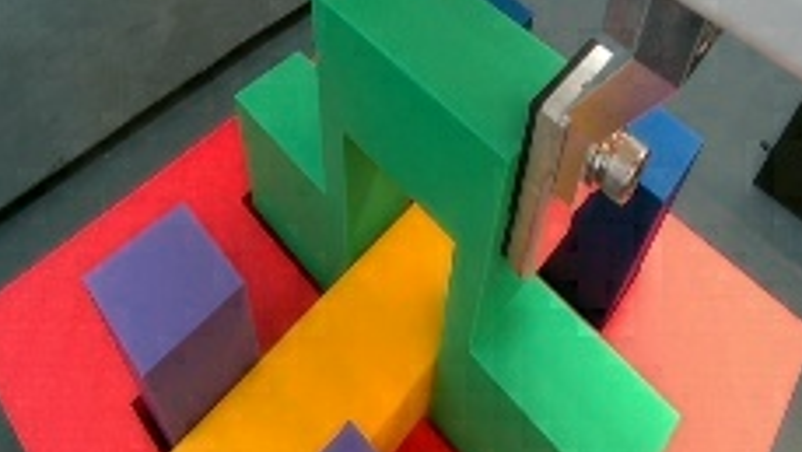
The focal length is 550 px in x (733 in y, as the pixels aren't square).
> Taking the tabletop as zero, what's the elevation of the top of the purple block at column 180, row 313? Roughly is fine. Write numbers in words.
eleven centimetres
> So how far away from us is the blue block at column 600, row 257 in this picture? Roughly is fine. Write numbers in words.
nineteen centimetres
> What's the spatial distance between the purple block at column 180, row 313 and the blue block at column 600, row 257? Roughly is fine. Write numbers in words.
fourteen centimetres
